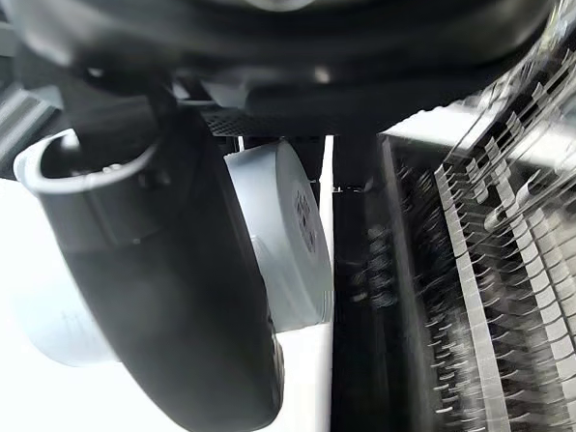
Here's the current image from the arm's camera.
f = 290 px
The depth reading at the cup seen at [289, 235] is 8.7 centimetres.
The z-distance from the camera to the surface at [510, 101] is 45.4 centimetres.
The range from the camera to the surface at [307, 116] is 6.3 centimetres.
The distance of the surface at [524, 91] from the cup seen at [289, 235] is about 52.9 centimetres.
